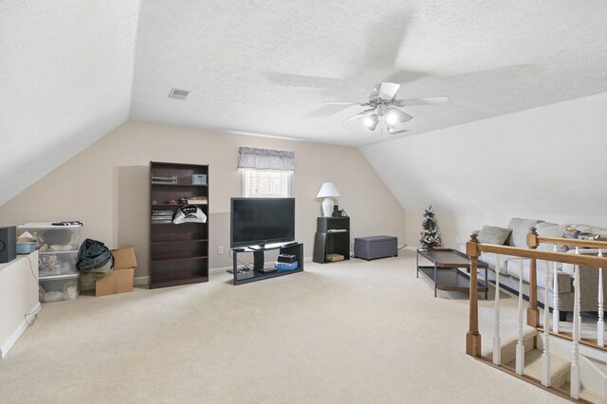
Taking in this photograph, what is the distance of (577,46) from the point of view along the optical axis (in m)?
2.42

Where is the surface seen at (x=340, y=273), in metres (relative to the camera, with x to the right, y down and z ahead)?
(0.63, 1.19, 5.32)

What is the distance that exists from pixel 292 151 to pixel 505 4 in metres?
4.44

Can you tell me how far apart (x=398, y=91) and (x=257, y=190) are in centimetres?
313

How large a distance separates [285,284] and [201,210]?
169cm

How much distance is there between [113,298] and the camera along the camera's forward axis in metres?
4.01

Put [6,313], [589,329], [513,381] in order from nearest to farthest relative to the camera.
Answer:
[513,381] < [6,313] < [589,329]

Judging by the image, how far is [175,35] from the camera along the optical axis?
2281mm

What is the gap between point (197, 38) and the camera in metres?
2.33

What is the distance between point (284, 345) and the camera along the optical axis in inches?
108

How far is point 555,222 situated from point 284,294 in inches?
179

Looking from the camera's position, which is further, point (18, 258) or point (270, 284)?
point (270, 284)

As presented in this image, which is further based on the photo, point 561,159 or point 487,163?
point 487,163

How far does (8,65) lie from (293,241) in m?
4.48

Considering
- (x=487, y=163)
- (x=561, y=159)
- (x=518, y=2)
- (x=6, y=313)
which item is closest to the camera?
(x=518, y=2)

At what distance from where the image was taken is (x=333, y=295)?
4121mm

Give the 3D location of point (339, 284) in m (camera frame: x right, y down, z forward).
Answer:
(0.52, 1.20, 4.62)

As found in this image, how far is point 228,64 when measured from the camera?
2.77 metres

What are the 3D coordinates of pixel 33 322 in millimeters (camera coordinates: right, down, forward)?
(-2716, 1217, 3209)

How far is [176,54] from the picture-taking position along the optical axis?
101 inches

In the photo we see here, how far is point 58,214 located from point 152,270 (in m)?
1.40

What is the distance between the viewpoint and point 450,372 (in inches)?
91.9

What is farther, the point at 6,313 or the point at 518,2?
the point at 6,313
